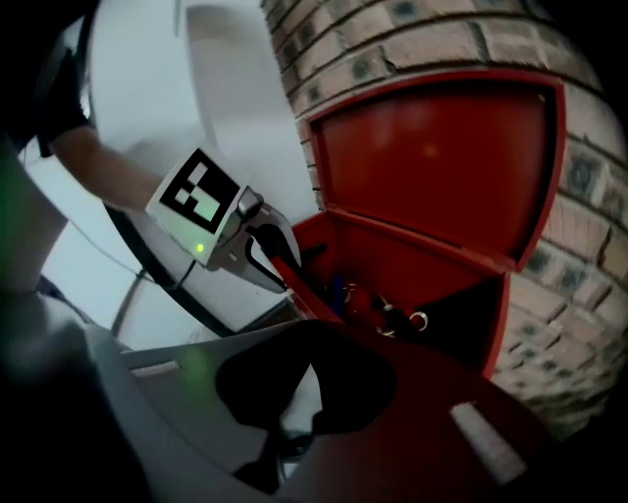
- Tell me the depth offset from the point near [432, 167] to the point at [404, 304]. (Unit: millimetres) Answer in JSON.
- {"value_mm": 136}
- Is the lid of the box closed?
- No, the lid is standing open.
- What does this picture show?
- A wide-angle view shows a gripper in front of an open red box by a brick wall, with a person's arm and a device bearing a black-and-white square marker on the left.
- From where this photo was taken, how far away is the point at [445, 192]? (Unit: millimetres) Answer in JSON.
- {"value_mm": 137}
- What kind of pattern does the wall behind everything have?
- It has a brick pattern, with pale tan bricks and some darker patches.
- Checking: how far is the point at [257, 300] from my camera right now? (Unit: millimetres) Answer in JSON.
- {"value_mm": 620}
